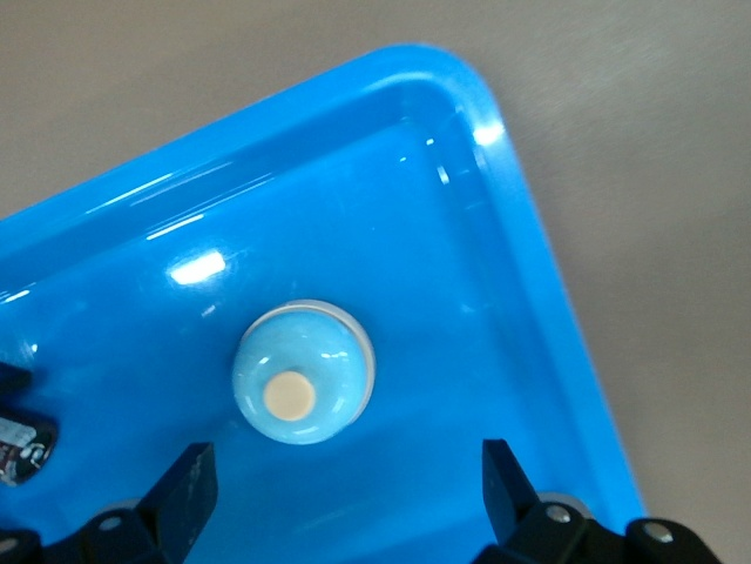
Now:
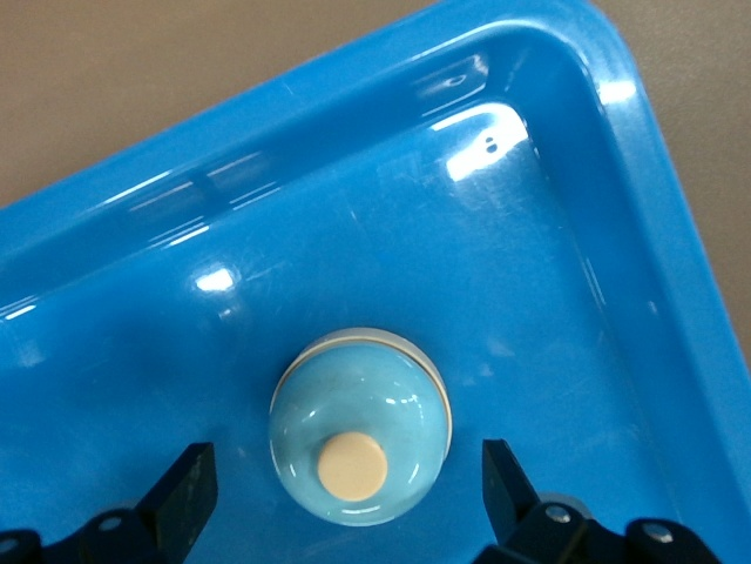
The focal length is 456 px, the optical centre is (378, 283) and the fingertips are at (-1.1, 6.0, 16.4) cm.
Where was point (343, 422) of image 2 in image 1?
[283, 365]
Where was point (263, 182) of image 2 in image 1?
[238, 183]
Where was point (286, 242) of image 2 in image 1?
[250, 232]
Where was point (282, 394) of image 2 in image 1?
[241, 348]
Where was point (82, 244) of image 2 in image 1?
[90, 234]
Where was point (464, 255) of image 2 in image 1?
[386, 245]
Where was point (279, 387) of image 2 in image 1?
[240, 344]
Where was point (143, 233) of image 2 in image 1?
[141, 223]
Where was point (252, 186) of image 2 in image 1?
[231, 185]
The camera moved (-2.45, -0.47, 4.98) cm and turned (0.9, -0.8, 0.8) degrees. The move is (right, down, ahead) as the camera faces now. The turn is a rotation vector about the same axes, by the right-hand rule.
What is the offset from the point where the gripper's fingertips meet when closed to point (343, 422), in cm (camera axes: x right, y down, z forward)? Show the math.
In image 1: (283, 365)
Lens distortion: small
With the camera's turn undone = (283, 365) rotated by (-0.9, 0.8, -0.8) degrees = (291, 373)
Shift in x = 291 - 343 = -52 px
Pixels from centre = 291 - 378 = -87 px
Depth = (focal length * move right - pixels from centre * move ahead) / shift = (456 * (-2.45) - (-87) * 4.98) / (-52) = (-1117.2 - (-433.26)) / (-52) = -683.94 / (-52) = 13.2 cm
Right of the camera = (x - centre x) * depth / focal length = (343 - 378) * 13.2 / 456 = -1.0 cm
Down from the camera = (y - centre y) * depth / focal length = (422 - 283) * 13.2 / 456 = 4.0 cm
From the fingertips = (right, down, depth) - fingertips = (-1.0, 4.0, 13.2) - (-1.1, 6.0, 16.4) = (0.1, -2.0, -3.2) cm
Would closing now pinch that exact spot? no
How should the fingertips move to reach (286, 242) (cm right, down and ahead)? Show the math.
In image 1: (250, 232)
Lens distortion: small
With the camera's turn undone = (250, 232) rotated by (-0.9, 0.8, -0.8) degrees = (256, 241)
Shift in x = 256 - 286 = -30 px
Pixels from centre = 256 - 378 = -122 px
Depth = (focal length * move right - pixels from centre * move ahead) / shift = (456 * (-2.45) - (-122) * 4.98) / (-30) = (-1117.2 - (-607.56)) / (-30) = -509.64 / (-30) = 17.0 cm
Right of the camera = (x - centre x) * depth / focal length = (286 - 378) * 17.0 / 456 = -3.4 cm
Down from the camera = (y - centre y) * depth / focal length = (242 - 283) * 17.0 / 456 = -1.5 cm
From the fingertips = (right, down, depth) - fingertips = (-3.4, -1.5, 17.0) - (-1.1, 6.0, 16.4) = (-2.3, -7.5, 0.6) cm
Would closing now pinch that exact spot? no
